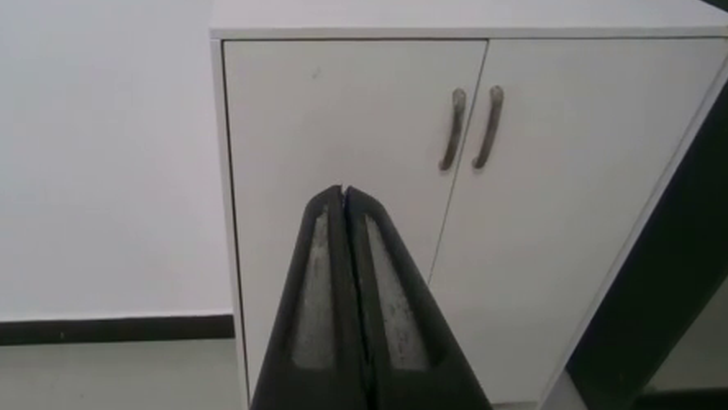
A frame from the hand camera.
Point to any handles, then give the depth in cm.
=> (456, 127), 49.8cm
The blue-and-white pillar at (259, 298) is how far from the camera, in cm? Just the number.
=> not visible
Which one is deeper in the image, the cabinet at (318, 107) or the spot at (689, 4)?
=> spot at (689, 4)
Is the spot at (458, 54) less than 20cm away from where the picture was taken?
=> no
Estimate the camera's range to the spot at (650, 358). In cm, please. Just the number.
=> 81.4
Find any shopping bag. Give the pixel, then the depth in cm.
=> not in view
